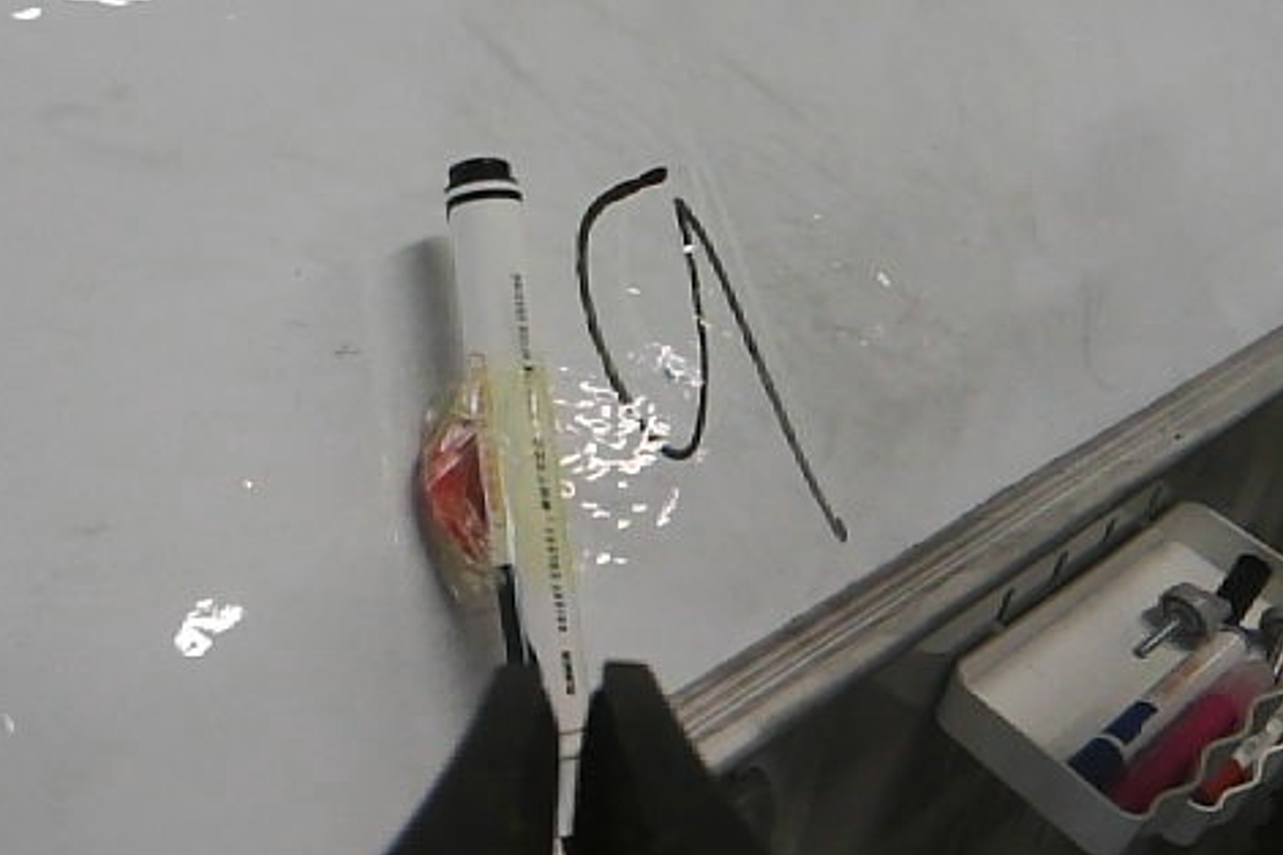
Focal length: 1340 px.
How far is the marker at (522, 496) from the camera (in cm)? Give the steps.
Actual size ≈ 1.5 cm
Edge pixels: (486, 501), (559, 491)
Size in the image = √((559 − 486)² + (501 − 491)²) = 74 px
Distance = focal length × actual size / size in the image = 1340 × 1.5 / 74 = 27.2 cm
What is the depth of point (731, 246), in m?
0.340
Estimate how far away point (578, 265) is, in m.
0.310
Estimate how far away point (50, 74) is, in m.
0.248
